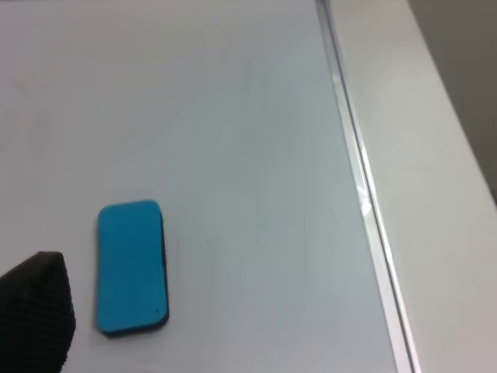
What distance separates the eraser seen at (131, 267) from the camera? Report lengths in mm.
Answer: Approx. 440 millimetres.
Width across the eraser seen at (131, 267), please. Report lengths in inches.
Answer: Approx. 2.2 inches.
